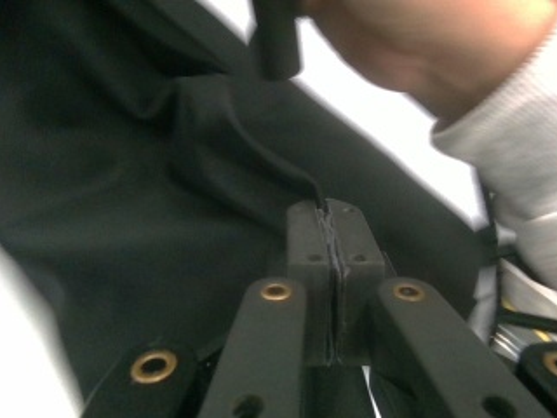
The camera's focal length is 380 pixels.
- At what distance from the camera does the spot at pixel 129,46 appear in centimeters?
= 27.6
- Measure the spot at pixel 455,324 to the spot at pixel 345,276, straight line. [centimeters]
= 2.3
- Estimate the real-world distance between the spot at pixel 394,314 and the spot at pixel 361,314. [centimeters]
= 1.5
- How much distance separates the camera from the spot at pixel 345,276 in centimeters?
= 7.7
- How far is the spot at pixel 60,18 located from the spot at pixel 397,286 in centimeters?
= 28.5
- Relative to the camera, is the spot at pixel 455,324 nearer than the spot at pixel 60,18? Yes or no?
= Yes.
